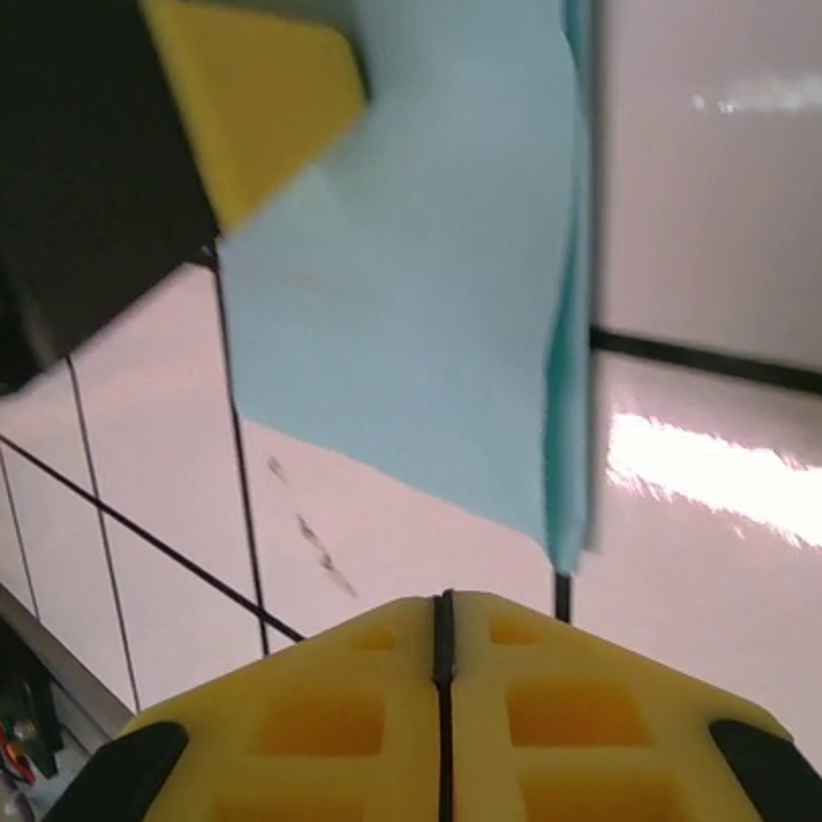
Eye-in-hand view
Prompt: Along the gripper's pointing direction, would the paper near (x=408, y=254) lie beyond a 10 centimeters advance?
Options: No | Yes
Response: No

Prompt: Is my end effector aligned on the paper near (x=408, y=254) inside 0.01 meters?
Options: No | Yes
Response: No

